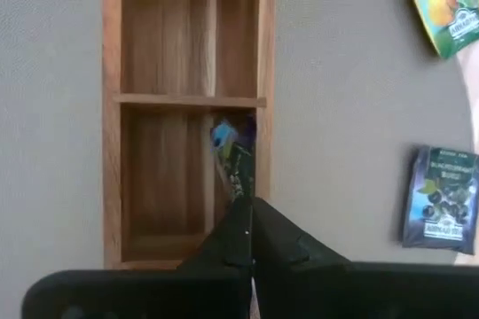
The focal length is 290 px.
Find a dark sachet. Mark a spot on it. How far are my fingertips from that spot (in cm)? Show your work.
Where the fingertips would meet: pixel (250, 210), depth: about 10.9 cm
Dark sachet: pixel (446, 185), depth: about 20.9 cm
Ahead = object depth - fingertip depth = 20.9 - 10.9 = 10.0 cm
Right of the fingertips: about 15.4 cm
Down from the fingertips: about -0.1 cm
Distance = sqrt(ahead^2 + right^2 + down^2) = sqrt(10.0^2 + 15.4^2 + (-0.1)^2) = 18.4 cm
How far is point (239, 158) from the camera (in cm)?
14.1
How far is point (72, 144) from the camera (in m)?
0.17
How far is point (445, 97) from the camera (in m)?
0.21
